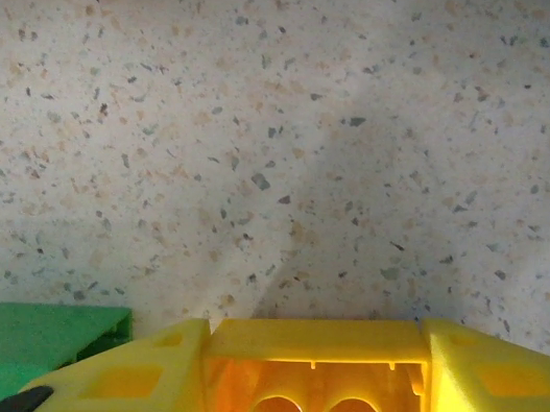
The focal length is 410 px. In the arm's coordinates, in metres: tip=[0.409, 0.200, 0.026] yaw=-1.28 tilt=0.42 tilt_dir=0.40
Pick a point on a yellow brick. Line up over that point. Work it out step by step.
Yellow brick: at (319, 380)
Spot straight below the gripper: (316, 342)
Error right in the image ≈ 0.000 m
Error up in the image ≈ -0.006 m
Image right, in the arm's axes = (cos(yaw), sin(yaw)) = (cos(-1.28), sin(-1.28)) = (0.287, -0.958)
Image up, in the arm's axes = (-sin(yaw), cos(yaw)) = (0.958, 0.287)
Move = error right · image right + error up · image up = 0.000 · (0.287, -0.958) + (-0.006) · (0.958, 0.287) = (-0.006, -0.002) m
Goal = tip + move = (0.409, 0.200) + (-0.006, -0.002) = (0.403, 0.198) m
Length of the move = √((-0.006)² + (-0.002)²) = 0.006 m
Lined up to begin with (within 0.02 m)? 0.006 < 0.02, so yes
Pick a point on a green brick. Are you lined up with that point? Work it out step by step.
Green brick: at (38, 347)
Spot straight below the gripper: (316, 342)
Error right in the image ≈ -0.059 m
Error up in the image ≈ 0.002 m
Image right, in the arm's axes = (cos(yaw), sin(yaw)) = (cos(-1.28), sin(-1.28)) = (0.287, -0.958)
Image up, in the arm's axes = (-sin(yaw), cos(yaw)) = (0.958, 0.287)
Move = error right · image right + error up · image up = -0.059 · (0.287, -0.958) + 0.002 · (0.958, 0.287) = (-0.015, 0.057) m
Goal = tip + move = (0.409, 0.200) + (-0.015, 0.057) = (0.394, 0.257) m
Length of the move = √((-0.015)² + 0.057²) = 0.059 m
Lined up (within 0.02 m)? 0.059 ≥ 0.02, so no
